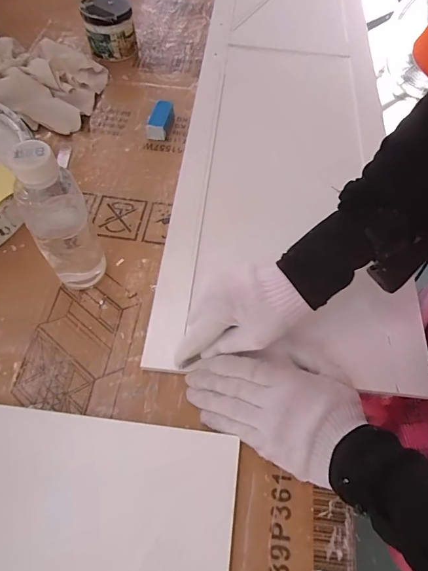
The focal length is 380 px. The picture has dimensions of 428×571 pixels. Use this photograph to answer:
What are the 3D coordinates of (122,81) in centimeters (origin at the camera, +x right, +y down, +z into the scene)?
(-15.2, -33.9, 60.2)

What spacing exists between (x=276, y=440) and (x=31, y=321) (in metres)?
0.279

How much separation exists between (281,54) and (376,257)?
1.563 ft

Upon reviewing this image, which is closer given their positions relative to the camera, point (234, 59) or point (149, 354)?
point (149, 354)

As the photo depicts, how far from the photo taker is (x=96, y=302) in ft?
1.404

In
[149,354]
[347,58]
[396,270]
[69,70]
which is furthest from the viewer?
[347,58]

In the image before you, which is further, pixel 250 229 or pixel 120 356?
pixel 250 229

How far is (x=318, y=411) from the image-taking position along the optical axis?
1.112 feet

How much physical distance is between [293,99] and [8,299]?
1.699ft

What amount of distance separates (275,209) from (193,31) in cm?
37.7

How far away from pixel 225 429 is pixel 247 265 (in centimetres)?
15.6

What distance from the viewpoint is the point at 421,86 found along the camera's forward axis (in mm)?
1558

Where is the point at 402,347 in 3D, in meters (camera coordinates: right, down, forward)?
(0.200, 0.064, 0.402)

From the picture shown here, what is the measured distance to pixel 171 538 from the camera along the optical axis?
377mm

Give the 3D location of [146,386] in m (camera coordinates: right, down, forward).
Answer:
(-0.068, 0.099, 0.392)

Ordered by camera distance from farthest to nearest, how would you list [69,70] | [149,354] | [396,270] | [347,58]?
[347,58] > [69,70] > [149,354] > [396,270]

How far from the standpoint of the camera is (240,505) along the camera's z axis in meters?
0.348

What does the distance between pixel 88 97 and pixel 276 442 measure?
0.542m

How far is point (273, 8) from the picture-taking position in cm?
68.6

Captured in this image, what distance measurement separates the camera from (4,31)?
72.0 centimetres

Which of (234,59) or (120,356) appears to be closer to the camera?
(120,356)

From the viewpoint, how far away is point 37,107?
54.0 cm

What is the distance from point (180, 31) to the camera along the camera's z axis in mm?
666
